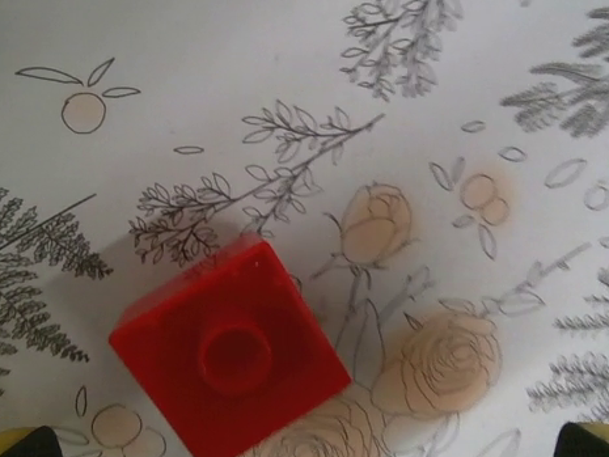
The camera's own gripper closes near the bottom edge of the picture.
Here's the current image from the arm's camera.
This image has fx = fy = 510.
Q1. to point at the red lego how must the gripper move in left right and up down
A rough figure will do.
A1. left 1 centimetre, up 2 centimetres

